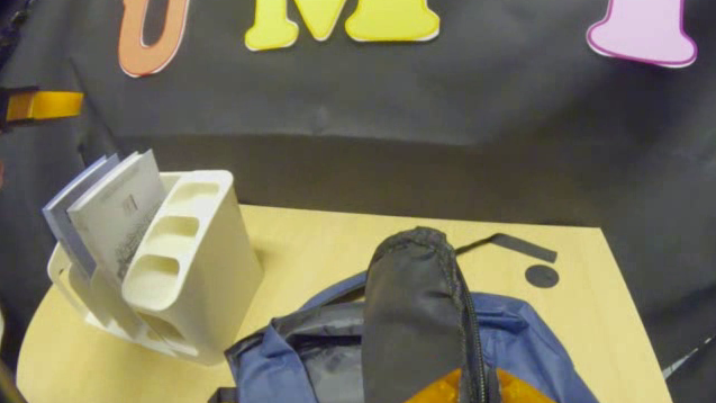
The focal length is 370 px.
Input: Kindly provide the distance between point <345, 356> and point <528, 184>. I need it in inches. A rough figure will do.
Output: Close to 17 in.
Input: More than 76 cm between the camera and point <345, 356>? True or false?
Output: False
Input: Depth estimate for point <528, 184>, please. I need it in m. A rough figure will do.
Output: The depth is 0.58 m.
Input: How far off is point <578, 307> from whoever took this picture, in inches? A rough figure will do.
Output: Roughly 18 in from the viewpoint.
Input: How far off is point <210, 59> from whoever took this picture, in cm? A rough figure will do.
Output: Roughly 67 cm from the viewpoint.
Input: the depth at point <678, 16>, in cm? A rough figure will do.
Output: 31 cm, roughly.
